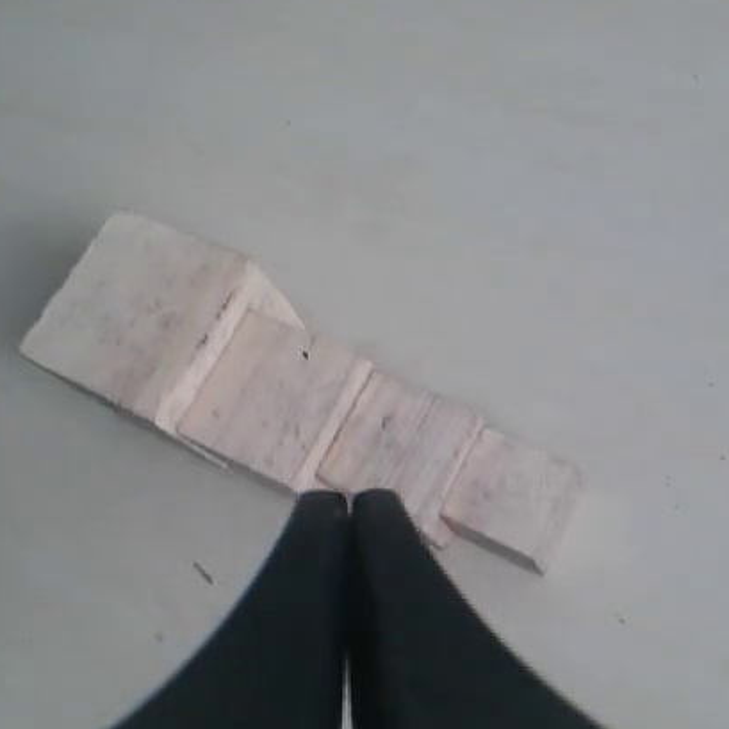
If the robot grabbed the largest cube seen at (x=136, y=314) when it meant to grab the smallest cube seen at (x=514, y=496), did it err to the left or right?
A) left
B) right
A) left

If the image is given a quarter turn counterclockwise, would the smallest cube seen at (x=514, y=496) end up below or above the largest cube seen at (x=136, y=314)?
A) above
B) below
A) above

If you crop this photo a little at a time from the top edge, which of the largest cube seen at (x=136, y=314) or the smallest cube seen at (x=514, y=496) gets cut off first?
A) the largest cube
B) the smallest cube
A) the largest cube

If a scanner read this picture from top to bottom, which of the largest cube seen at (x=136, y=314) or the smallest cube seen at (x=514, y=496) would get scanned first?
A) the smallest cube
B) the largest cube
B) the largest cube

